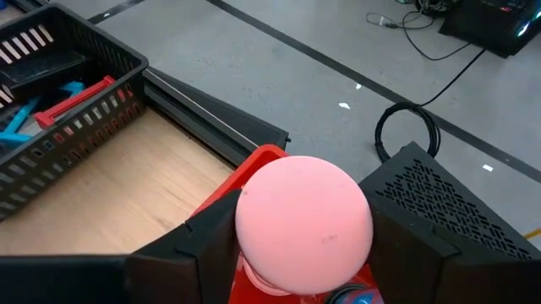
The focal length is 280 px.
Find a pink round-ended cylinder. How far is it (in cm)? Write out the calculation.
Pixel: (303, 218)
Endpoints: (236, 227), (371, 223)
Span in the image = √((371 − 236)² + (227 − 223)²) = 135 px
Physical span ≈ 4.4 cm
Depth = focal length × physical span ÷ span in the image = 280 × 4.4 ÷ 135 = 9.1 cm
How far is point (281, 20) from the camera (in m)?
1.714
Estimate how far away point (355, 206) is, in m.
0.090
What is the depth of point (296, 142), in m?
1.256
